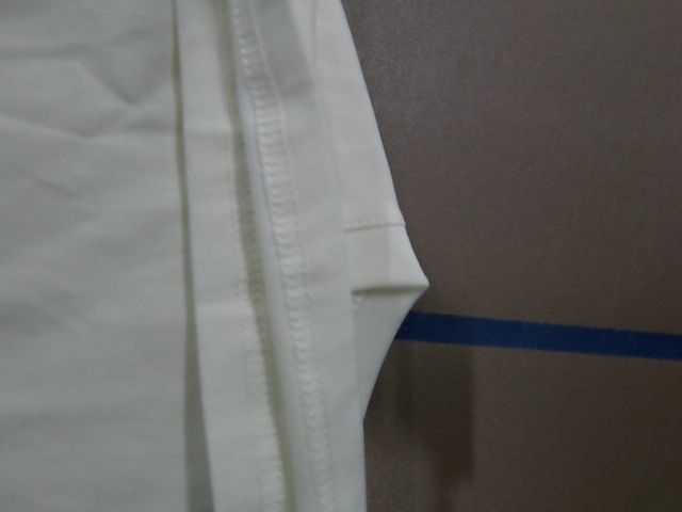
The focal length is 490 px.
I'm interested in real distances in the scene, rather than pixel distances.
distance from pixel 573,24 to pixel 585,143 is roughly 0.047 metres
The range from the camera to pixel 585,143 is 0.188 metres.
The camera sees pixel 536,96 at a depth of 0.184 metres.
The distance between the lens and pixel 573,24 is 0.191 metres.
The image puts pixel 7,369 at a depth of 0.132 metres.
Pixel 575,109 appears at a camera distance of 0.188 metres.
